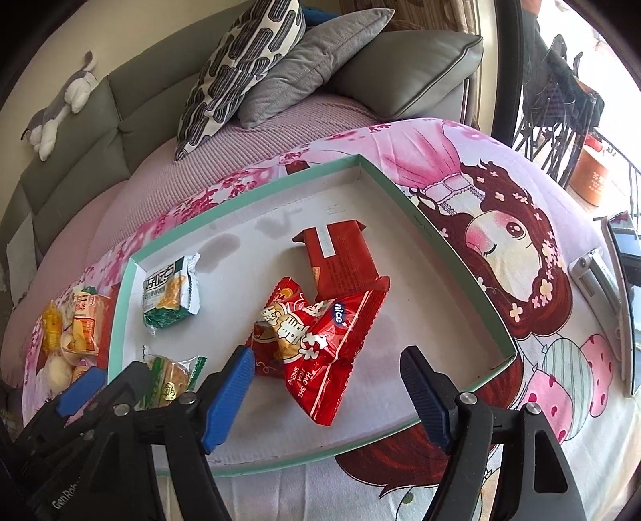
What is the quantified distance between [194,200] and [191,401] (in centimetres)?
31.1

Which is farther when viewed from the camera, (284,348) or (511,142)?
(511,142)

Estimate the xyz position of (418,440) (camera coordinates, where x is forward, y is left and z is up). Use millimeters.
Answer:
(115, -54, -91)

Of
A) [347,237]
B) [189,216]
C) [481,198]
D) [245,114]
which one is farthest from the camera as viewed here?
[245,114]

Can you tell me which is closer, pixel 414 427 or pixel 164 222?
pixel 414 427

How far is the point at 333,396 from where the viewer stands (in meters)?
0.11

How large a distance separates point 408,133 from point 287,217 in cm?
22.6

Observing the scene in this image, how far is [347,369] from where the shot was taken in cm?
11.3

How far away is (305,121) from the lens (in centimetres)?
37.7

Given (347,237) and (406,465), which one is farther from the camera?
(347,237)

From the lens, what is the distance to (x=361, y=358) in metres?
0.15

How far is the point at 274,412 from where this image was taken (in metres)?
0.14

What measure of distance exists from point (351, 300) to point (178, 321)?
0.16 m

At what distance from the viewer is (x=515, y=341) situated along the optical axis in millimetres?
130

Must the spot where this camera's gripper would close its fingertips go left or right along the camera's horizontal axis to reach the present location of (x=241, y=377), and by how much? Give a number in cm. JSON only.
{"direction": "left", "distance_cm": 3.7}

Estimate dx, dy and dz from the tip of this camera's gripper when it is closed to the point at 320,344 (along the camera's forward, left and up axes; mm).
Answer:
(-15, 3, 7)

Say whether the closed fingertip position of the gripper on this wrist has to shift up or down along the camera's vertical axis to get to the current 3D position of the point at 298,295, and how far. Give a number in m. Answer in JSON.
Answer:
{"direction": "up", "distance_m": 0.028}

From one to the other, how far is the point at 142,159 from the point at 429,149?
0.96 m

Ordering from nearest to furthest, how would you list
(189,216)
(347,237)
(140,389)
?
(140,389), (347,237), (189,216)

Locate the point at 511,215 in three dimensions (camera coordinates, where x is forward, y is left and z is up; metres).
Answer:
(0.183, -0.181, 0.066)

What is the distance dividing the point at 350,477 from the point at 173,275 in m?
0.20

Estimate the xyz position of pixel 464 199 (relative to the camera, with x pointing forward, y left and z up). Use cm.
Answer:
(20.5, -13.8, 8.2)

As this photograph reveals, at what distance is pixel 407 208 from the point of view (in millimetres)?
186

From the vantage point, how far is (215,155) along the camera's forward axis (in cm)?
36.9

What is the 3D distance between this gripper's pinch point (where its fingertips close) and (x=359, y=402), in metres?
0.04

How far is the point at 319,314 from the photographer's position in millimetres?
127

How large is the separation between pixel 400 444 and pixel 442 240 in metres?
0.13
